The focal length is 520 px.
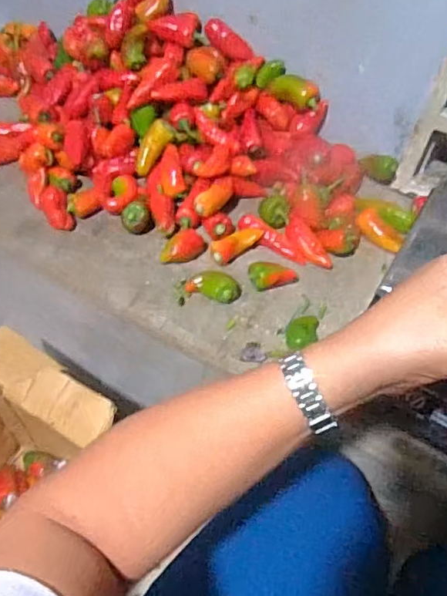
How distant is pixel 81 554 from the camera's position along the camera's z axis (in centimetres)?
26.9

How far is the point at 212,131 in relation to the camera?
2.537 ft

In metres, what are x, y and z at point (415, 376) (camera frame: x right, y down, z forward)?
(0.100, 0.041, 0.275)

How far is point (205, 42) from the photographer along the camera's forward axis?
0.830 metres

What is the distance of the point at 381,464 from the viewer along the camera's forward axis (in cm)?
57.1

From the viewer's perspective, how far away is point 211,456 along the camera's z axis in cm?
28.8

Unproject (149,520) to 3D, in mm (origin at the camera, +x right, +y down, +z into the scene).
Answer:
(-40, 120, 285)

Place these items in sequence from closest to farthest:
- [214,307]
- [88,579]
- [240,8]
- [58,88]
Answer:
[88,579]
[214,307]
[240,8]
[58,88]

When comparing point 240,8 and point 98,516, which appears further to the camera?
point 240,8

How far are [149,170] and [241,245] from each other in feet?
0.612

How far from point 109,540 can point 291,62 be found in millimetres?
736

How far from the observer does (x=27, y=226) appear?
2.374ft

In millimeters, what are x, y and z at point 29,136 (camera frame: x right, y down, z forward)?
(-285, -238, 756)

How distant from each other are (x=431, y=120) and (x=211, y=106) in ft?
1.066

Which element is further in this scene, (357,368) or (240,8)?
(240,8)

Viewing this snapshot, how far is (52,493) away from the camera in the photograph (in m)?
0.287

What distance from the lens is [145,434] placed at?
0.967 feet

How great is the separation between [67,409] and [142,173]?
35.3 centimetres

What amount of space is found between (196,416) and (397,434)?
353 millimetres

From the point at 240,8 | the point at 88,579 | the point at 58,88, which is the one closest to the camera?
the point at 88,579

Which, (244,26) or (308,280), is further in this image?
(244,26)

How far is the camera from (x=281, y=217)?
73.6 cm

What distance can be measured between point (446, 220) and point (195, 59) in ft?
1.484
